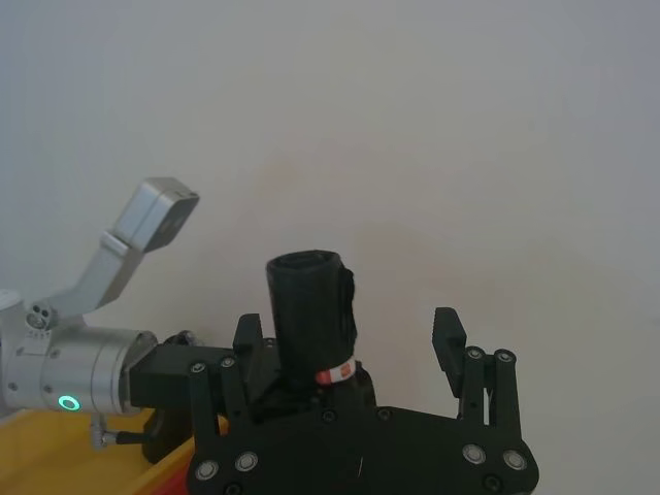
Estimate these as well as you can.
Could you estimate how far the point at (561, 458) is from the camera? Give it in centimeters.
About 33.5 centimeters.
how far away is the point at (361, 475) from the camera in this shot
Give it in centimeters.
About 9.9 centimeters.
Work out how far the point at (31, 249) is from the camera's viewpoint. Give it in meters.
About 0.658 meters.
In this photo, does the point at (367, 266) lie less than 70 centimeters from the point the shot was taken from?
Yes.
